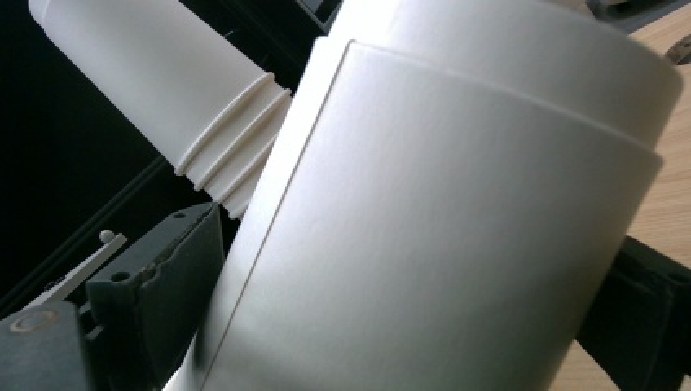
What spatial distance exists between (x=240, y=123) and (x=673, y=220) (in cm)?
26.5

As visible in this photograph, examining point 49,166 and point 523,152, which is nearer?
point 523,152

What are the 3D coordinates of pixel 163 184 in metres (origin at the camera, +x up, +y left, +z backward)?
(0.038, 0.663, -1.293)

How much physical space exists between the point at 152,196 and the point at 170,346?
4.506 feet

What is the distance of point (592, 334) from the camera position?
7.5 cm

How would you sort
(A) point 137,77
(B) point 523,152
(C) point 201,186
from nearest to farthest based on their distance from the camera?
(B) point 523,152 → (A) point 137,77 → (C) point 201,186

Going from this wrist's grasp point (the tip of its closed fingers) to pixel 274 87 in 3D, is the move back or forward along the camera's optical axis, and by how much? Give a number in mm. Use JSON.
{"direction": "forward", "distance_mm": 105}

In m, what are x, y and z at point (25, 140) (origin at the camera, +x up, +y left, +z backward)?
(0.168, 0.987, -1.086)

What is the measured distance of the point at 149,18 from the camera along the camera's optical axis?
0.19 metres

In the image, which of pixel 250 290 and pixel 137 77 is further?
pixel 137 77

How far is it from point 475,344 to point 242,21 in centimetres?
171.8

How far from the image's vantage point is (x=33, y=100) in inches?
43.46

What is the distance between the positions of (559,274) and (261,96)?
7.28 inches

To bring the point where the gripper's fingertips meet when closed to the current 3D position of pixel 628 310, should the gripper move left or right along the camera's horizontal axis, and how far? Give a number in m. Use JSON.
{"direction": "right", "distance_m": 0.045}

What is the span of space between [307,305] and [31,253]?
55.74 inches

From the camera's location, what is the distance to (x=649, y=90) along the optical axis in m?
0.05

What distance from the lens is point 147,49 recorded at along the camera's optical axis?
0.19 m

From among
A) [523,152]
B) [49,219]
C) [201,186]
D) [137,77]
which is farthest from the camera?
[49,219]

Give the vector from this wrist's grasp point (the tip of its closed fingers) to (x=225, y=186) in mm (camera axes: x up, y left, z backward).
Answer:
(12, 80, -99)

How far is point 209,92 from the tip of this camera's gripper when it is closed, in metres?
0.14

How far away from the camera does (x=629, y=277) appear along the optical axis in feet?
0.22

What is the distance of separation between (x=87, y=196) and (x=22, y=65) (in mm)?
437

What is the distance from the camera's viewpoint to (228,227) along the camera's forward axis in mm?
1382

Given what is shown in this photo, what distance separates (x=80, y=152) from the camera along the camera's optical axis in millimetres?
1166

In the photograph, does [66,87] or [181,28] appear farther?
[66,87]

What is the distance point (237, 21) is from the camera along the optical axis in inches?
60.18

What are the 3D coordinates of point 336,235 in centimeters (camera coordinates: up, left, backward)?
(-0.6, 0.1, -5.5)
